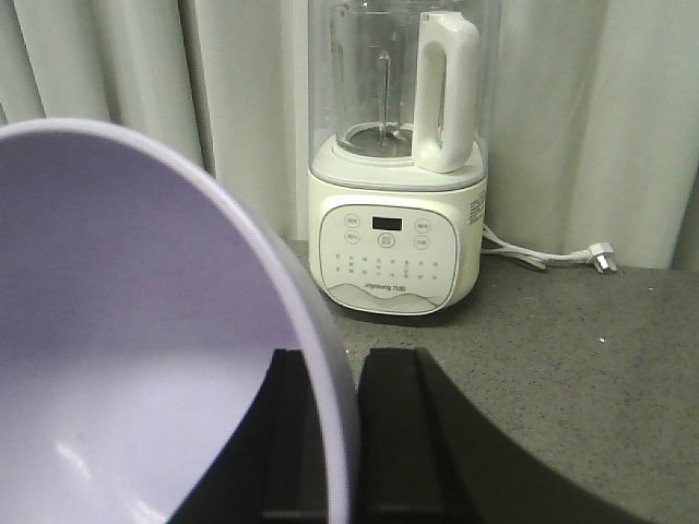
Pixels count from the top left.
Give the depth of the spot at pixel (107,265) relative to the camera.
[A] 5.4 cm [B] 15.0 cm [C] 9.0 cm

B

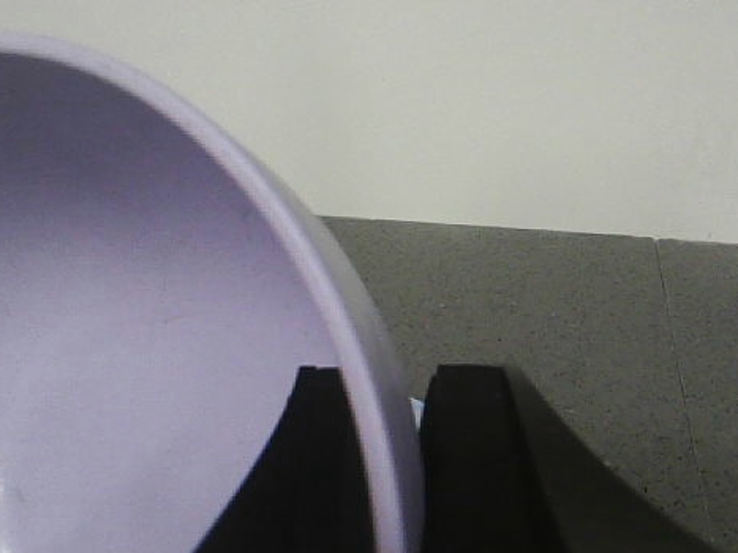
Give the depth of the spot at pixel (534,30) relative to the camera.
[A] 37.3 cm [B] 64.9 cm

B

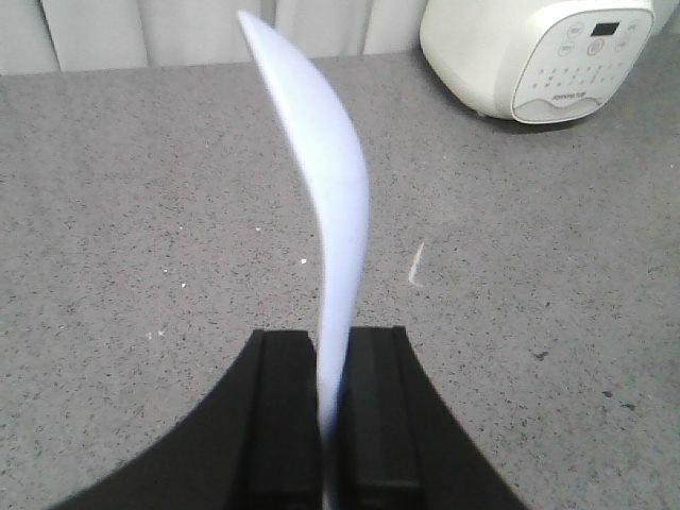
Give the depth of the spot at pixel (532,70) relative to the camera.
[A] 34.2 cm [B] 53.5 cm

B

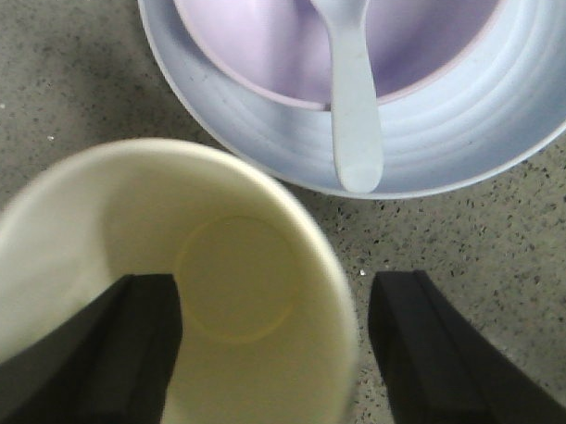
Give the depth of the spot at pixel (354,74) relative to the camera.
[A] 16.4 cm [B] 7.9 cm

A

